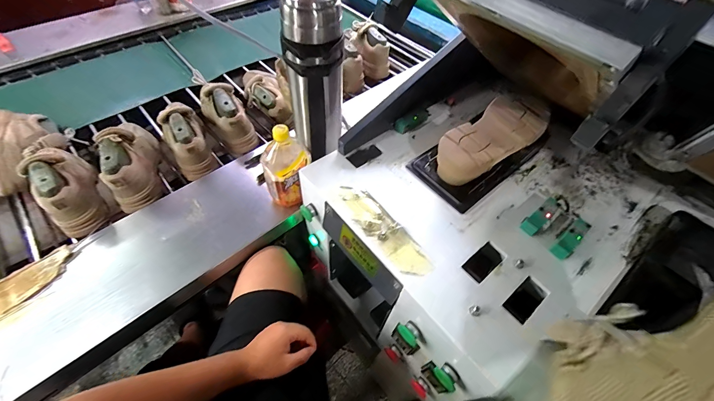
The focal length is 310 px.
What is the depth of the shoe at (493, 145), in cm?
60.7
